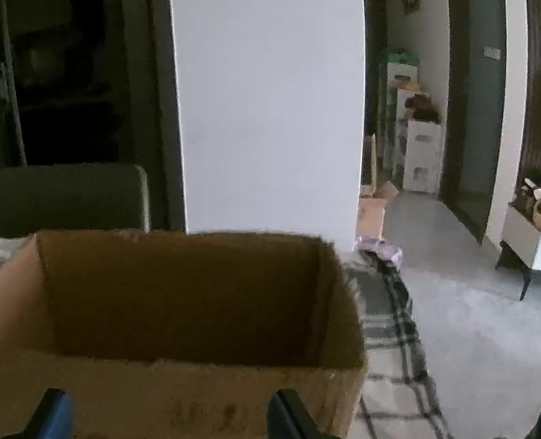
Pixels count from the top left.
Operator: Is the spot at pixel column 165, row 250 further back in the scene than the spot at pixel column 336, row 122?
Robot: no
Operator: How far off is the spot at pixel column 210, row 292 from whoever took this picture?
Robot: 0.32 metres
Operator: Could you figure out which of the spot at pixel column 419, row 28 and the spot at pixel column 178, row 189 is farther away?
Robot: the spot at pixel column 419, row 28
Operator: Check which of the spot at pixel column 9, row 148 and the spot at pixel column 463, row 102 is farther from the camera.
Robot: the spot at pixel column 463, row 102
